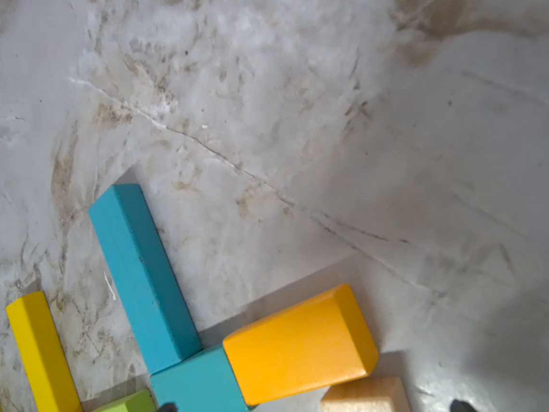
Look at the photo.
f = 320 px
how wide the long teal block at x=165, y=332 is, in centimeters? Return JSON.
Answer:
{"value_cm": 3.2}
